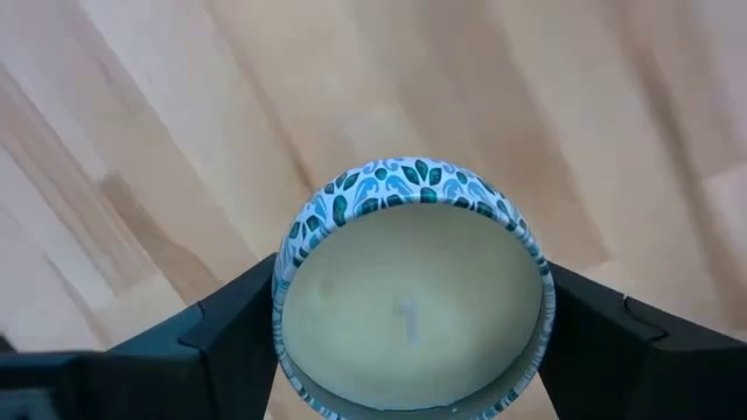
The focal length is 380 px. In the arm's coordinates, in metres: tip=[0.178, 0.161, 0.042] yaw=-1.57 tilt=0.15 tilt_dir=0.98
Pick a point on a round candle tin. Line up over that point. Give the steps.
Round candle tin: pixel (409, 315)
Spot straight below the gripper: (408, 273)
Offset right in the image ≈ 0.001 m
Offset up in the image ≈ 0.001 m
Image right, in the arm's axes = (cos(yaw), sin(yaw)) = (cos(-1.57), sin(-1.57)) = (0.001, -1.000)
Image up, in the arm's axes = (-sin(yaw), cos(yaw)) = (1.000, 0.001)
Move = offset right * image right + offset up * image up = 0.001 * (0.001, -1.000) + 0.001 * (1.000, 0.001) = (0.001, -0.001) m
New position = tip + move = (0.178, 0.161) + (0.001, -0.001) = (0.179, 0.160) m
Distance to move = sqrt(0.001^2 + (-0.001)^2) = 0.001 m
Lined up before the move (within 0.02 m)? 0.001 < 0.02, so yes
